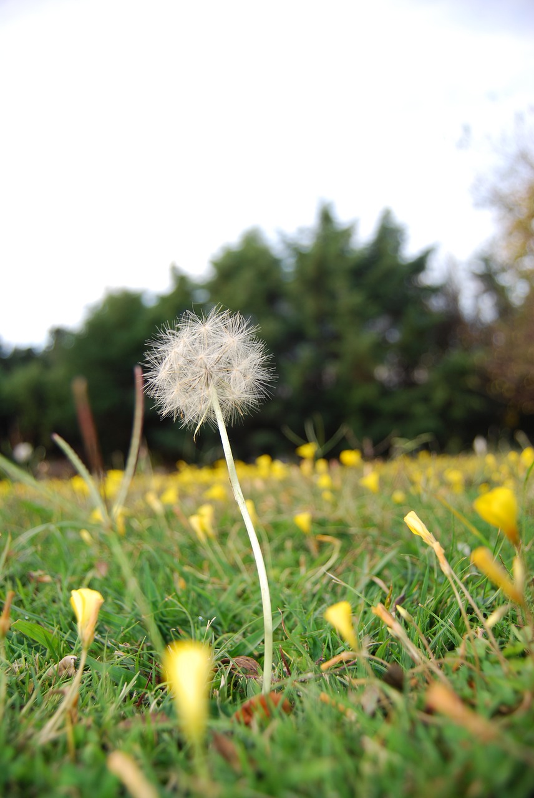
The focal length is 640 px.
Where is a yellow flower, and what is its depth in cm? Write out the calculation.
Position in the image: (190, 684)
Edges: (186, 640), (194, 743)
Apparent size = √((194 − 186)² + (743 − 640)²) = 103 px
Physical size ≈ 2.7 cm
Depth = focal length × physical size / apparent size = 640 × 2.7 / 103 = 16.8 cm
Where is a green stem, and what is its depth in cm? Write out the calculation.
Position in the image: (252, 543)
Edges: (214, 390), (269, 692)
Apparent size = √((269 − 214)² + (692 − 390)²) = 307 px
Physical size ≈ 11.3 cm
Depth = focal length × physical size / apparent size = 640 × 11.3 / 307 = 23.6 cm
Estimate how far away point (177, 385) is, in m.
0.28
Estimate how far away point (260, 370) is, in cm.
29.7
